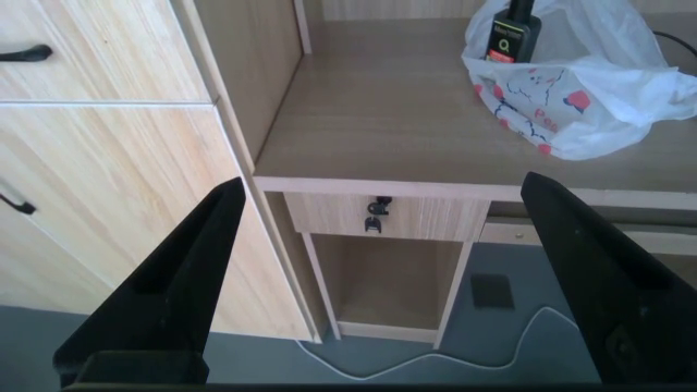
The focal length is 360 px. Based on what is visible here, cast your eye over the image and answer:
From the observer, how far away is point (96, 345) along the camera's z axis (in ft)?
0.23

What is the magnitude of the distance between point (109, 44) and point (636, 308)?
45.3 cm

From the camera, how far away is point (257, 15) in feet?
1.53

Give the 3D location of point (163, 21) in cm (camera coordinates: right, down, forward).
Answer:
(-17.6, -17.2, 33.1)

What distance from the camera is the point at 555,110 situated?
44.5cm

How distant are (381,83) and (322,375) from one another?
77.5cm

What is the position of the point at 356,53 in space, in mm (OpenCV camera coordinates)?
(9, -280, 662)

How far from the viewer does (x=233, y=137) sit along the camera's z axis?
449mm

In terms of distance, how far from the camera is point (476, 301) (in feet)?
3.51

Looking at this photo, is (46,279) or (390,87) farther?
(46,279)

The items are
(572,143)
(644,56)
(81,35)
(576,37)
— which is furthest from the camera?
(576,37)

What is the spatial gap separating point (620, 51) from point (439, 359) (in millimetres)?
821

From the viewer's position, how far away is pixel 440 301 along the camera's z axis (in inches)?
35.20

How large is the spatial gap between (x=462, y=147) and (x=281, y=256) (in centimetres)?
36.2

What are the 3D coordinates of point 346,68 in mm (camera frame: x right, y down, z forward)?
(-9, -244, 635)

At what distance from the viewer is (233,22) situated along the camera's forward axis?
405 millimetres

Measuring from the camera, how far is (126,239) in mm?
646

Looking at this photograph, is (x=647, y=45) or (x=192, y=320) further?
(x=647, y=45)

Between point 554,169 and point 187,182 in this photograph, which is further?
point 187,182

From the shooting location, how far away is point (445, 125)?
524 mm

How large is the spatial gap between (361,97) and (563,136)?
0.30 meters

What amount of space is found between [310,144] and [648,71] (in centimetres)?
40.0

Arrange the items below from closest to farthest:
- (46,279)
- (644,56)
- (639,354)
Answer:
(639,354) → (644,56) → (46,279)
